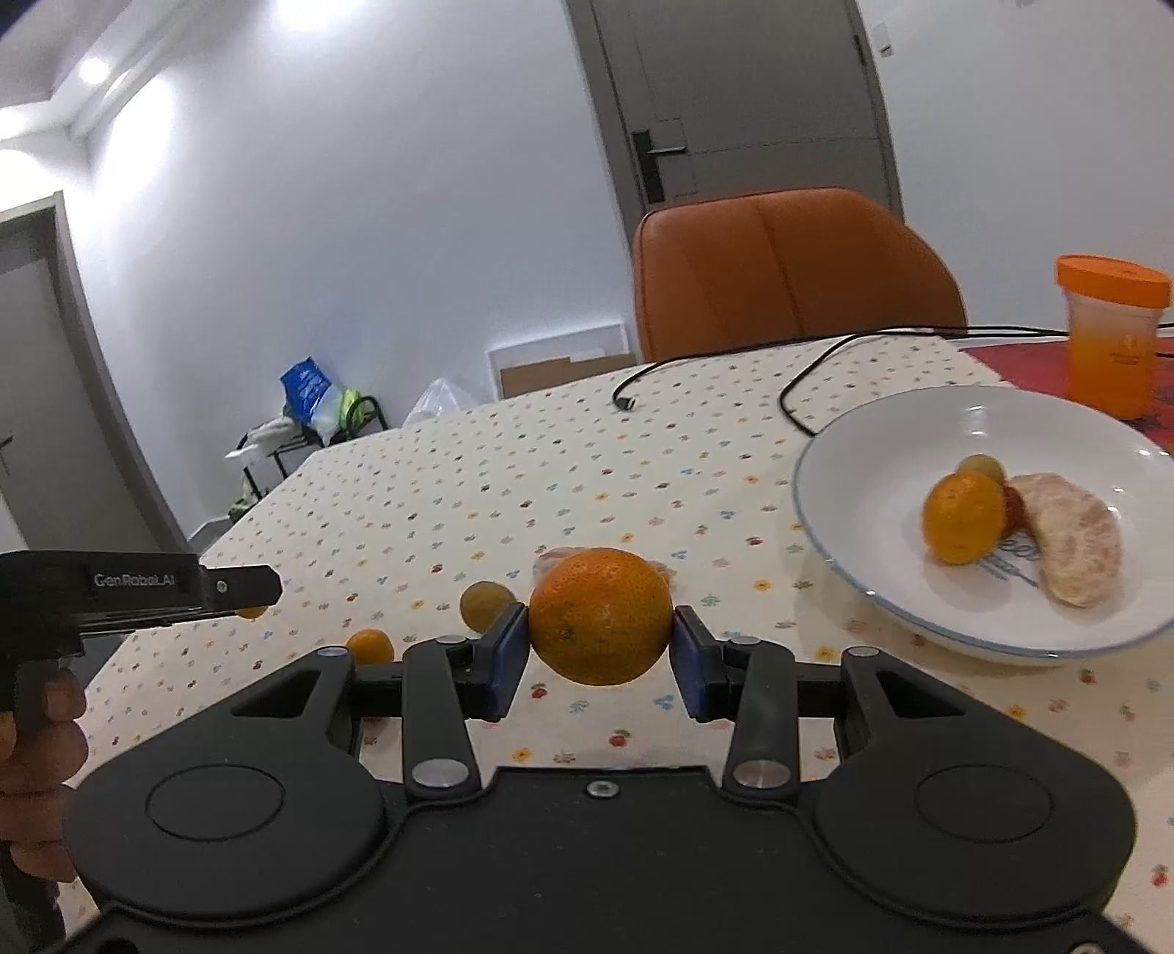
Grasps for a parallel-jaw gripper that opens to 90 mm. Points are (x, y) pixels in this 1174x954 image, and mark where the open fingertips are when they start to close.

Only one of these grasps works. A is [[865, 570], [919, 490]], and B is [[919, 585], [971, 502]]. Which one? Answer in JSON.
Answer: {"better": "B", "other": "misses"}

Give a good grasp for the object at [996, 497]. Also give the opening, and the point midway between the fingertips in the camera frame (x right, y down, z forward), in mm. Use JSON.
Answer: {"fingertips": [[883, 517], [1038, 567]], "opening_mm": 79, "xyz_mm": [153, 24, 199]}

